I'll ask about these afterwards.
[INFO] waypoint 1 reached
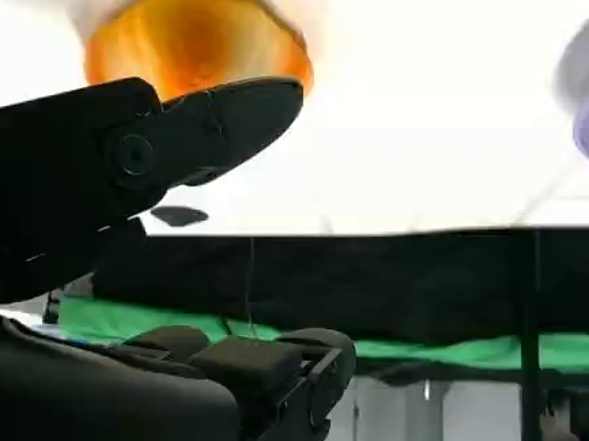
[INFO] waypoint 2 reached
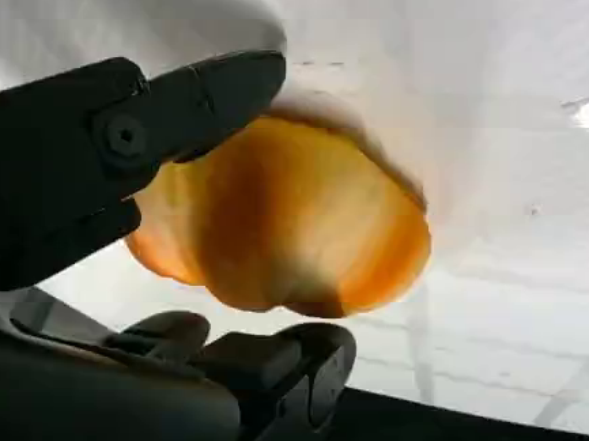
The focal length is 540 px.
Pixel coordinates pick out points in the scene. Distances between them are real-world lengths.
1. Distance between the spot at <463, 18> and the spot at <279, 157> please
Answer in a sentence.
The spot at <463, 18> and the spot at <279, 157> sit about 2.0 inches from each other.
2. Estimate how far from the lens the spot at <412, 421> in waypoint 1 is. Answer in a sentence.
The depth of the spot at <412, 421> in waypoint 1 is 63.1 inches.
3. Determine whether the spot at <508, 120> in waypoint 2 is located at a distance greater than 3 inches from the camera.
Yes.
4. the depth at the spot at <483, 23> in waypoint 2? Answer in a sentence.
The spot at <483, 23> in waypoint 2 sits 4.7 inches from the camera.
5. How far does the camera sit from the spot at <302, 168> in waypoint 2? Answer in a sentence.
Seen from the camera, the spot at <302, 168> in waypoint 2 lies at a depth of 5.5 inches.
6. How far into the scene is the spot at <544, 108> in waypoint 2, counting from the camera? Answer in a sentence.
From where the picture was taken, the spot at <544, 108> in waypoint 2 is about 5.4 inches away.
